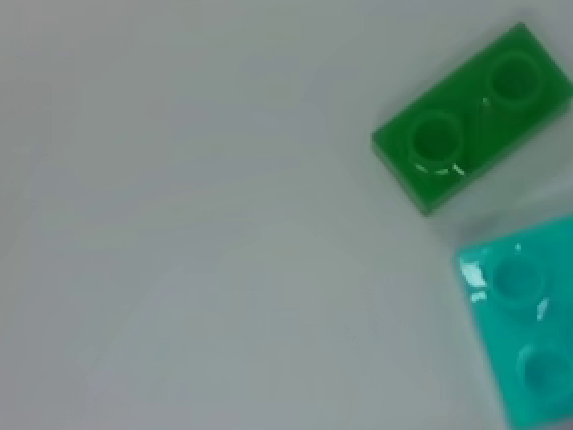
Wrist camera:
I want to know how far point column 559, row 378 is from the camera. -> Approximately 19.3 cm.
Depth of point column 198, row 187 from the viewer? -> It's about 21.2 cm away.
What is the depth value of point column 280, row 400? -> Somewhere near 20.6 cm.
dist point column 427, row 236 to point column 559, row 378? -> About 3.3 cm, straight-line.
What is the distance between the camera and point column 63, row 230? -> That's 21.3 cm.
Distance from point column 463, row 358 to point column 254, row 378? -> Around 3.6 cm, point to point.
